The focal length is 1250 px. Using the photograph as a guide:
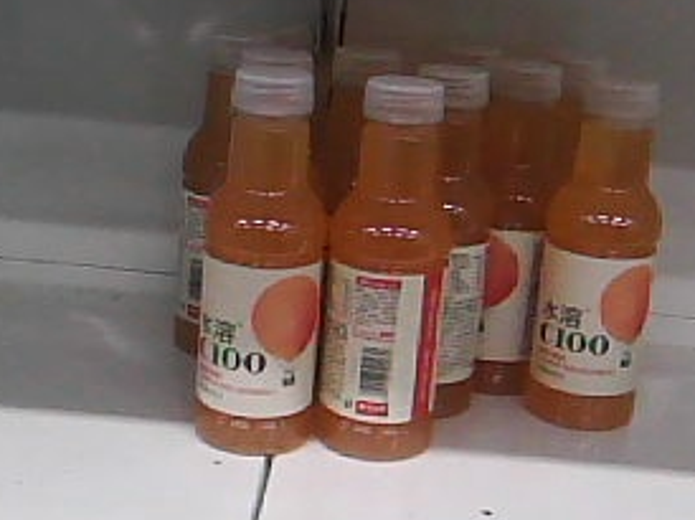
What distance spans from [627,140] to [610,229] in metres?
0.049

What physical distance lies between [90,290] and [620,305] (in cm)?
37.4

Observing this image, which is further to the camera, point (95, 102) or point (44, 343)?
point (95, 102)

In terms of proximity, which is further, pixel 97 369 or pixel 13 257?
pixel 13 257

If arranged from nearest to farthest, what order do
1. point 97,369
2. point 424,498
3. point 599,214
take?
point 424,498, point 599,214, point 97,369

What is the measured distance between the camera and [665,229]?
86.1 cm

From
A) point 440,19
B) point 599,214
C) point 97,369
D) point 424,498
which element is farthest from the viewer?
point 440,19

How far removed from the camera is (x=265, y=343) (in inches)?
25.22

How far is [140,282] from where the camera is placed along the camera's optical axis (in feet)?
2.894

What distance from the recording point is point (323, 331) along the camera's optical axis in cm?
66.4

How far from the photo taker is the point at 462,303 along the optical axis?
701 mm

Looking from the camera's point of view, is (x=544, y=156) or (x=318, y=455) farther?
(x=544, y=156)

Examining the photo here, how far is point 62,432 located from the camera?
2.189ft

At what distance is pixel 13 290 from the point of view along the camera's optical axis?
0.863m

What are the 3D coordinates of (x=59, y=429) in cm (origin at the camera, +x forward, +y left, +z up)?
(67.0, 15.5, -9.2)

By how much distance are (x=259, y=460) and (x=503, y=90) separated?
10.21 inches

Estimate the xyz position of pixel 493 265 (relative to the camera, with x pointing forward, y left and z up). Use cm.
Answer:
(73.2, -8.5, -0.3)

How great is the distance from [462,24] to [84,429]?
36.7cm

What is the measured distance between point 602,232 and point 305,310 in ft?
0.573

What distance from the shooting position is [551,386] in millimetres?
726

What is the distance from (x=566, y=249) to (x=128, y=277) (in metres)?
0.330

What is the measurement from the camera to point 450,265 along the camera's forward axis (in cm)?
68.7

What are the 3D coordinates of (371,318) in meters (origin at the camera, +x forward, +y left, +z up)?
(0.639, -0.012, -0.030)
